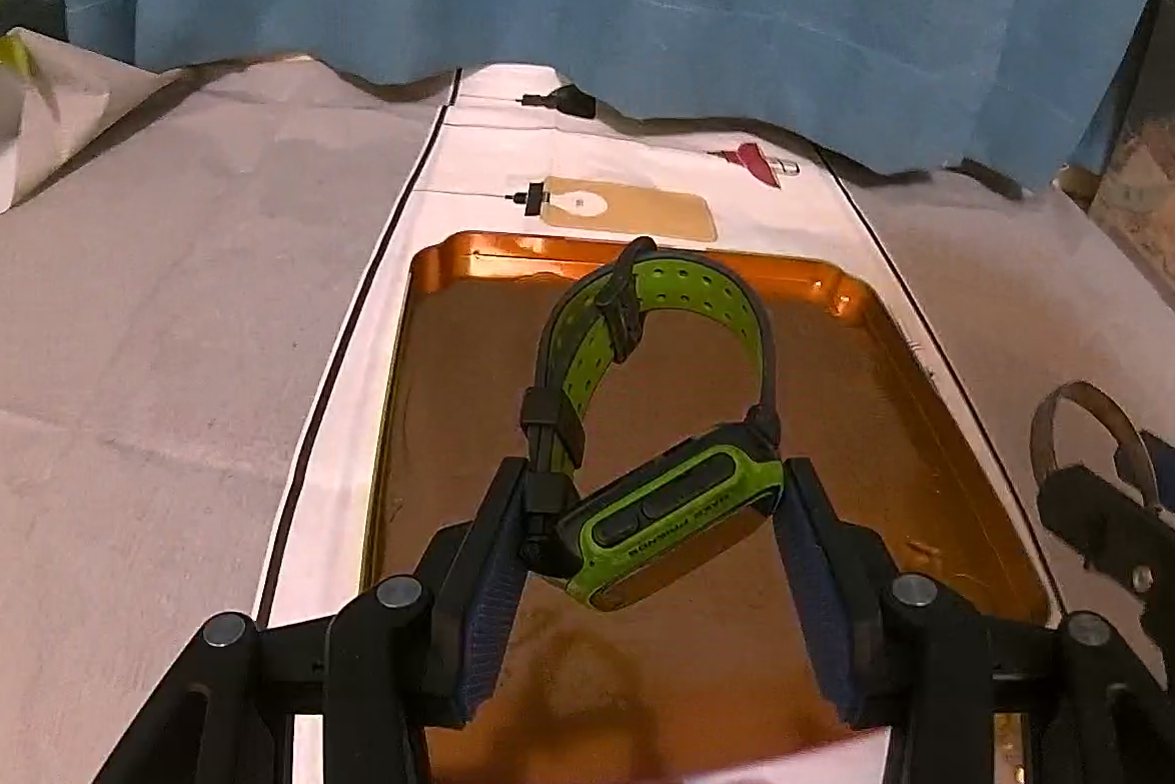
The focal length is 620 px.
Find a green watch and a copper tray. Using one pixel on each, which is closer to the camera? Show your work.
Green watch: pixel (613, 544), depth ≈ 9.4 cm
Copper tray: pixel (697, 679), depth ≈ 17.9 cm
Compare the depths: 9.4 < 17.9
Closer to the camera: green watch
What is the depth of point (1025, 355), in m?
0.355
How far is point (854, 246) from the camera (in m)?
0.414
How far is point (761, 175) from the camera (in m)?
0.468
